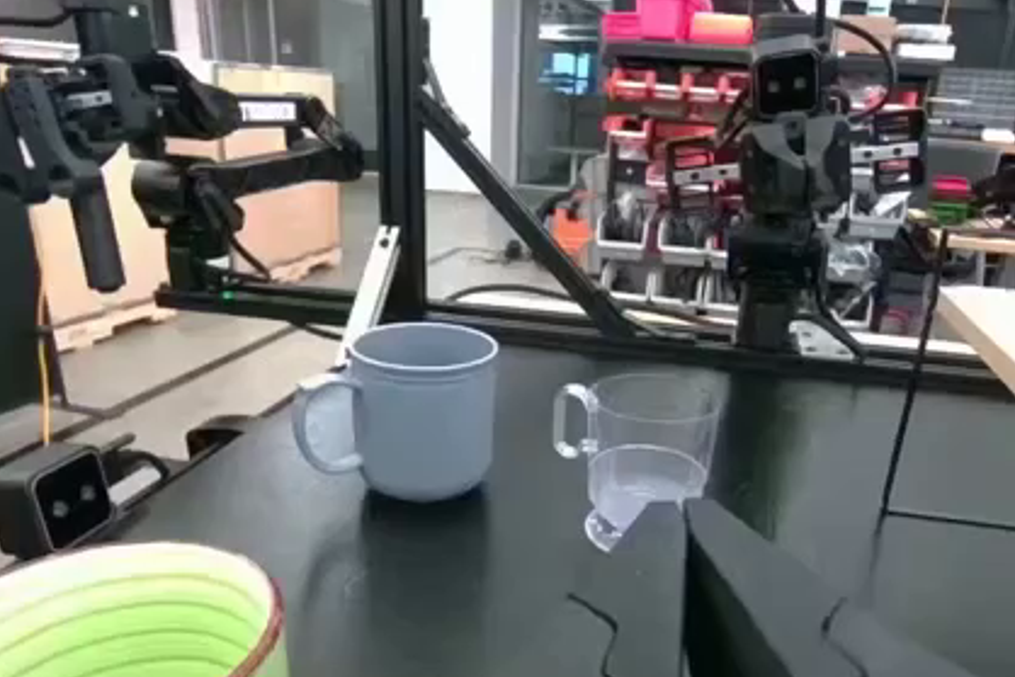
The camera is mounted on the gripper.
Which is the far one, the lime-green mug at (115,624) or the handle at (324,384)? The handle.
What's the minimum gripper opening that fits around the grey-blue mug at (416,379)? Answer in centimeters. 11.3 centimeters.
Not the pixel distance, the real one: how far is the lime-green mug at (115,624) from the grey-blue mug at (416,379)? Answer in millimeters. 224 millimeters.
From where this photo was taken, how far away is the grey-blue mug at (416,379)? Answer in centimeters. 43.3 centimeters.
